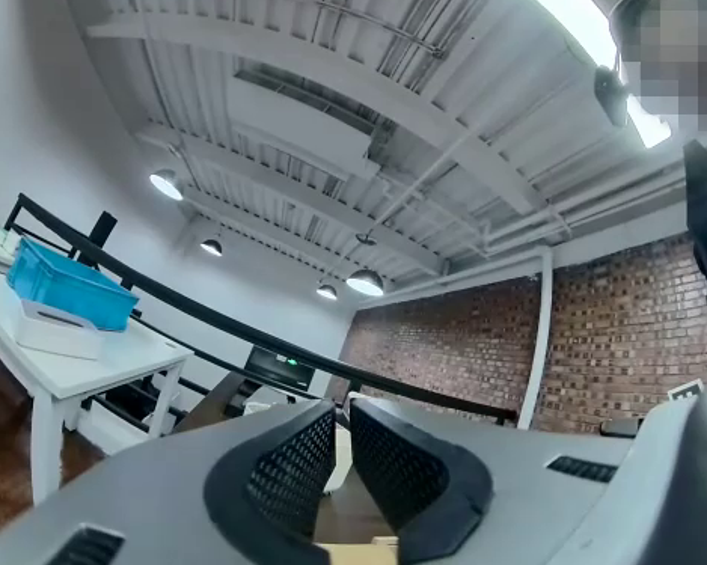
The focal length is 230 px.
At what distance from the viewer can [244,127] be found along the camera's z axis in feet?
6.763

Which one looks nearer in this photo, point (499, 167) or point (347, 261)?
point (499, 167)

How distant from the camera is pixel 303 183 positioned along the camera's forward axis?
126.54 inches

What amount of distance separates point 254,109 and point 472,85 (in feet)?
6.369

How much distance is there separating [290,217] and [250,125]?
2.527m

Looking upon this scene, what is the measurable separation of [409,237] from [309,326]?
3658 mm

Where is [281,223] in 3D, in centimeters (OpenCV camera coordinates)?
(-160.8, -131.5, 483.6)

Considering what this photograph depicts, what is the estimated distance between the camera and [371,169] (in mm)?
2105

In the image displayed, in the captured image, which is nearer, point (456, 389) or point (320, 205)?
point (456, 389)

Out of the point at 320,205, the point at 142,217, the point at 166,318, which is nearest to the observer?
the point at 320,205

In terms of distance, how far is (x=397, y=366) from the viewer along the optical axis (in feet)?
12.763

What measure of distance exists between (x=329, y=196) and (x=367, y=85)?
2030 millimetres

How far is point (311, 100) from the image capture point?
1709mm

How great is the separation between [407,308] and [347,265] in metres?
1.833

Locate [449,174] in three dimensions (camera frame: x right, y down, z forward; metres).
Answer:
(1.034, -1.153, 2.196)

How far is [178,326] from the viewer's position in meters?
4.761

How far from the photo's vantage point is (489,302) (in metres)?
2.622

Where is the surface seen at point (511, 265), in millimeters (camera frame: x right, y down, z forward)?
(1902, -194, 2438)

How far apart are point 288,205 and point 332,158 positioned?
6.937ft

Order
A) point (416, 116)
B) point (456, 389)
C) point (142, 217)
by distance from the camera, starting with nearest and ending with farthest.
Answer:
point (416, 116) → point (456, 389) → point (142, 217)

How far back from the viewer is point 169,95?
2.069 m

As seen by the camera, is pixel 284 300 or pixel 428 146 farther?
pixel 284 300

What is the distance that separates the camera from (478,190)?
223.7cm
